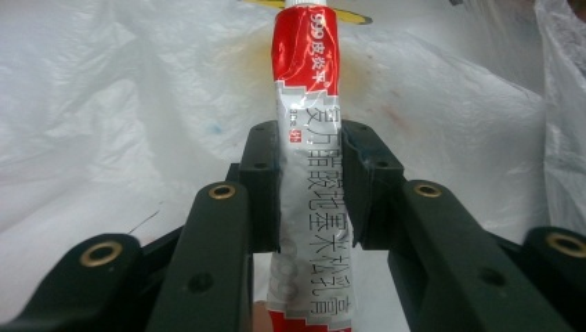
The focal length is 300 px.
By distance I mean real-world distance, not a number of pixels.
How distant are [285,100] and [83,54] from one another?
0.775 ft

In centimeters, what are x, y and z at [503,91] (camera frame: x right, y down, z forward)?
(20.8, -7.2, 29.1)

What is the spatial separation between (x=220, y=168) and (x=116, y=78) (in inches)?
4.70

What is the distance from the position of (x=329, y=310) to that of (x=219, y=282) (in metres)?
0.052

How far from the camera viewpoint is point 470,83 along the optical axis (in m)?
0.295

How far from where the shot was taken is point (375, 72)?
0.292m

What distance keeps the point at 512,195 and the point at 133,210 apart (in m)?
0.263

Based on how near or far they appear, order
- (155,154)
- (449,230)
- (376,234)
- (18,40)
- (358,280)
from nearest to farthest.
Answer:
1. (449,230)
2. (376,234)
3. (358,280)
4. (155,154)
5. (18,40)

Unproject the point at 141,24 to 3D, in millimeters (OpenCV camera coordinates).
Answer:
(-141, -133, 278)

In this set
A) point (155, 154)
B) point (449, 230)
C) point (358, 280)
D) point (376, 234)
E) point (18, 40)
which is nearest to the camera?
point (449, 230)

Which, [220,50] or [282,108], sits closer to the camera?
[282,108]

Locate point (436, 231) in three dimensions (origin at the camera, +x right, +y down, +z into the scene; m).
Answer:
(0.029, 0.013, 0.060)

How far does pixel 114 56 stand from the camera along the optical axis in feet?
0.816

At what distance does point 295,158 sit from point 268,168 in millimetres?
19

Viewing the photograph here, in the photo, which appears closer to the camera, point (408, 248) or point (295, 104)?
point (408, 248)

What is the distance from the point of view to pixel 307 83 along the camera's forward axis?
0.309 feet

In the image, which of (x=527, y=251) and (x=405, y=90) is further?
(x=405, y=90)

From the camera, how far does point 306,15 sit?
0.091 metres

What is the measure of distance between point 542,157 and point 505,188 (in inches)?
2.32

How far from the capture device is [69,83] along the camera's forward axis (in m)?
0.228

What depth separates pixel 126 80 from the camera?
9.32 inches

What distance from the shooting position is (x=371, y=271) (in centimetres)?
17.5

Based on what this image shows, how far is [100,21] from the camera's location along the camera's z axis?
263 millimetres
